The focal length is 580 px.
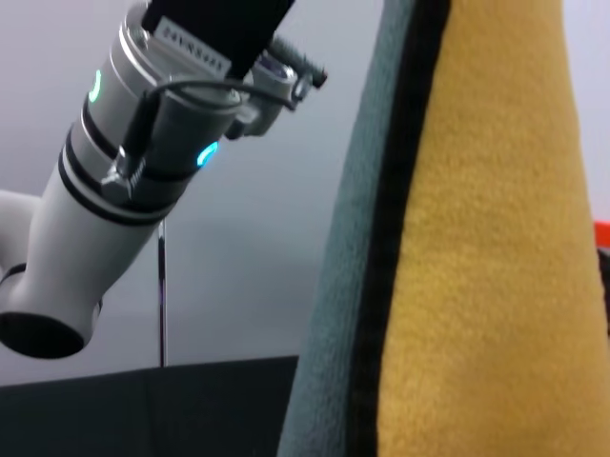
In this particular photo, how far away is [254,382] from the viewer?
1.923 ft

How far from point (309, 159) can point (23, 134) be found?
11.06 inches

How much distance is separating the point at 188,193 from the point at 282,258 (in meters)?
0.126

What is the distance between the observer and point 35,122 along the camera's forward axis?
1.798 feet

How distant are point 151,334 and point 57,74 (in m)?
0.275

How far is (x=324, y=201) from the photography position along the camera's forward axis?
0.646 metres

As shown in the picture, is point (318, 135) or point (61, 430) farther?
point (318, 135)

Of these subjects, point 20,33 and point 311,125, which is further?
point 311,125

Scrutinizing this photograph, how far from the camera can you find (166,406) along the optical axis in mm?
530

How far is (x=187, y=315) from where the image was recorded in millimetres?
625

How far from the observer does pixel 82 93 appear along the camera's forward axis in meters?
0.554

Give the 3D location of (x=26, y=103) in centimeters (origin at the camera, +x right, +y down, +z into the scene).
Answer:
(-26.6, -11.8, 54.3)

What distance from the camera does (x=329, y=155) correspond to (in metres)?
0.637

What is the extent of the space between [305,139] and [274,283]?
0.536ft

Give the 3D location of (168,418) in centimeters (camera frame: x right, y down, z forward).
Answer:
(-12.5, 16.5, 50.9)

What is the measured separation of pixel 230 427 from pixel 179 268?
18.5cm

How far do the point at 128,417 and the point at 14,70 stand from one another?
0.331 m

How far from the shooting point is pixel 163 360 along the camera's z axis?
2.048 feet

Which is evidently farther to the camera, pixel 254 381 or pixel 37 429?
pixel 254 381

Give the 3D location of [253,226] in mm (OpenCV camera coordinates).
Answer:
(-63, -5, 627)

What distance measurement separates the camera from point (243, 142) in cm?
60.5
